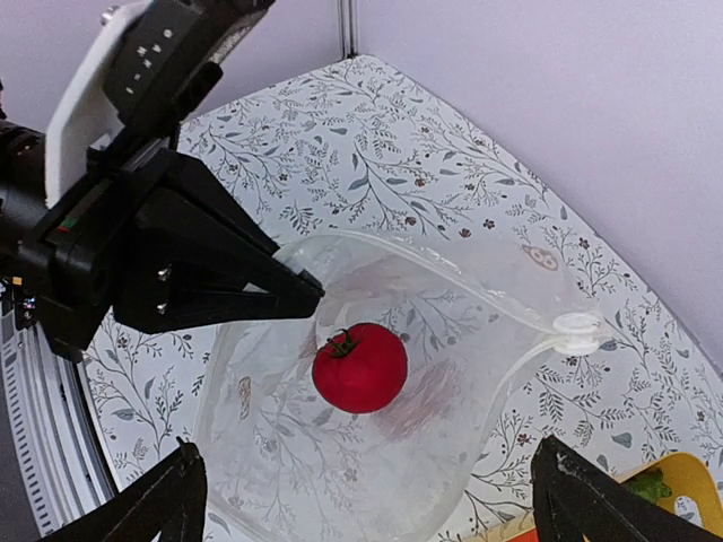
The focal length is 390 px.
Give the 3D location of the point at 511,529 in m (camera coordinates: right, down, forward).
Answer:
(0.141, 0.248, 0.290)

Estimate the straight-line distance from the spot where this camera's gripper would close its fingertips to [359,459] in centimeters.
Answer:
29.3

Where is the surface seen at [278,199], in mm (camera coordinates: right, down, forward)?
(-121, -99, 534)

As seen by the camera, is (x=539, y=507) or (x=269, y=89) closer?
(x=539, y=507)

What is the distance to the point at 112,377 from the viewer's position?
39.2cm

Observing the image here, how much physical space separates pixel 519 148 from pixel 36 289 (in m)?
0.630

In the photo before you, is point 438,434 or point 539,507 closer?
point 539,507

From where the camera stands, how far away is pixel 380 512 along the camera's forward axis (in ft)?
1.059

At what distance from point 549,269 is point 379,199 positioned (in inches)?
9.87

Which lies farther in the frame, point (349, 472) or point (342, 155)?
point (342, 155)

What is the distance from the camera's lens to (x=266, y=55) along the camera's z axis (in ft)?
2.313

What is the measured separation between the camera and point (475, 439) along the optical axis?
1.162 feet

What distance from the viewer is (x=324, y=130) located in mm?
615

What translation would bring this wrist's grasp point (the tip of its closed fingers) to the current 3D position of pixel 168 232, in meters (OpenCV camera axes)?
(-0.065, -0.064, 0.023)

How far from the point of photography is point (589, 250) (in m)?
0.479

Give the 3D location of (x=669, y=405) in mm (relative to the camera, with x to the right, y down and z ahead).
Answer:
(384, 173, 356)

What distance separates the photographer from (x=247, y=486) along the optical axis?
13.20 inches

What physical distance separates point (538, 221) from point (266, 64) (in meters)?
0.621

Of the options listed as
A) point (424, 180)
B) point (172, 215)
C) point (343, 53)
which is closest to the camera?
point (172, 215)

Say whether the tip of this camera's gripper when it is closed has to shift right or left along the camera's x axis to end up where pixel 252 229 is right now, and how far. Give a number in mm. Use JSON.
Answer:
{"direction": "left", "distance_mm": 44}

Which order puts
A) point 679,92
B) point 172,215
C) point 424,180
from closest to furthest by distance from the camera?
point 172,215
point 679,92
point 424,180

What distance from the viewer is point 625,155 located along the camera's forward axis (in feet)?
1.337

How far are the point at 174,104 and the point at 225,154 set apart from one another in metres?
0.547

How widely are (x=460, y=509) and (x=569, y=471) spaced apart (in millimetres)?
317

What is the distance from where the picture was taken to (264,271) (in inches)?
5.51

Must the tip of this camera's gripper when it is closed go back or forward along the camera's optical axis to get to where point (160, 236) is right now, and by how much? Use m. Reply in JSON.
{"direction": "forward", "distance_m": 0.023}

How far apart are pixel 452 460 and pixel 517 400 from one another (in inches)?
3.84
